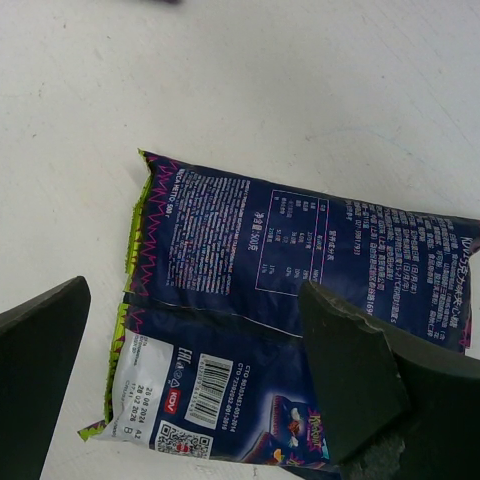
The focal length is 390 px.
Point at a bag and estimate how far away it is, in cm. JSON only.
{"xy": [223, 242], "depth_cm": 22.3}
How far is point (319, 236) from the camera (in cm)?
22.0
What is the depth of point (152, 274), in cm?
23.3
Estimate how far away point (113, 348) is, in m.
0.25
